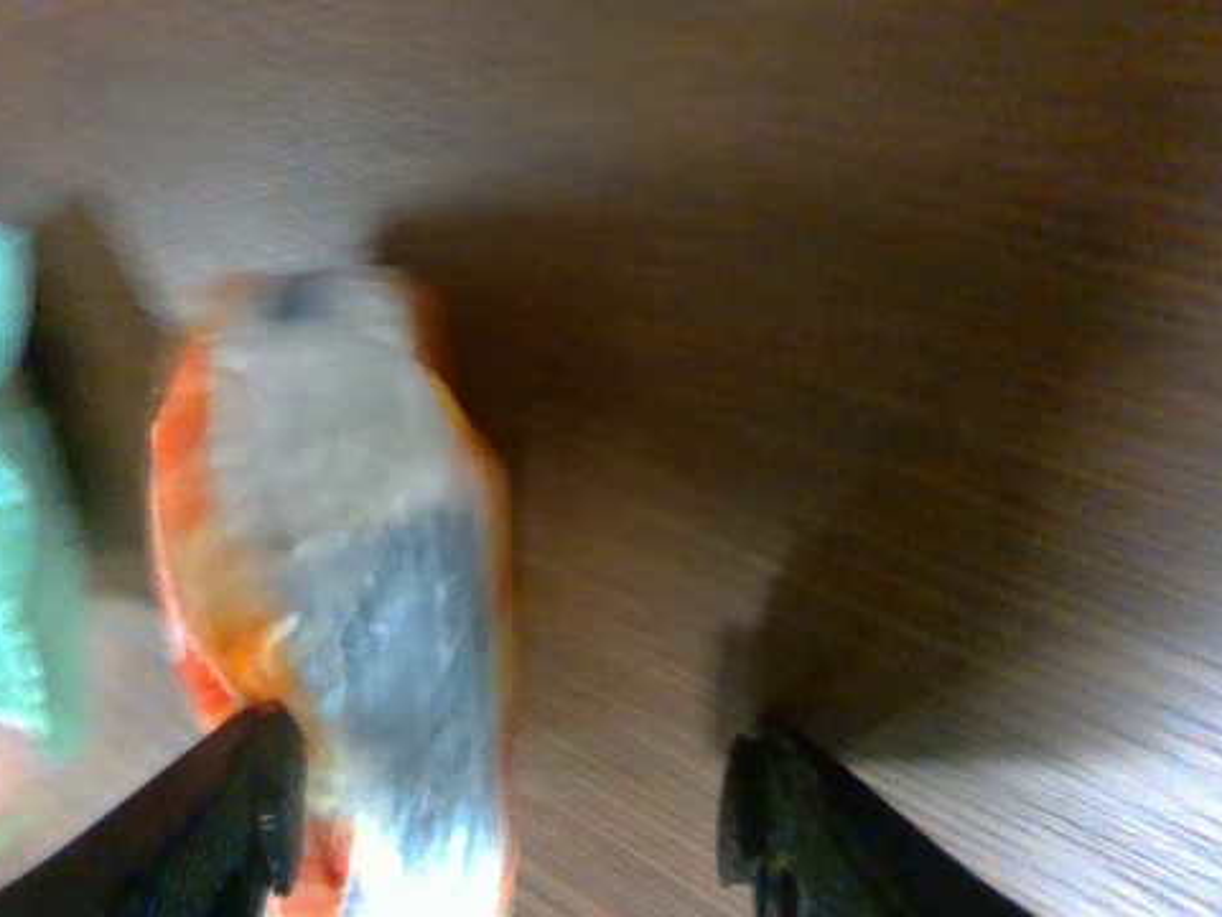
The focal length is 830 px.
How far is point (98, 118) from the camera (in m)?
0.114
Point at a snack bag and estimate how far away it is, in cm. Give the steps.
Location: (327, 508)
Edge pixels: (163, 605), (504, 589)
Apparent span = sqrt((504 - 163)^2 + (605 - 589)^2) = 341 px
Physical span ≈ 4.0 cm
Distance from the camera = focal length * physical span / apparent span = 830 * 4.0 / 341 = 9.7 cm
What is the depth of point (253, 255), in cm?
10.8
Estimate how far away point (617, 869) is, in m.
0.117
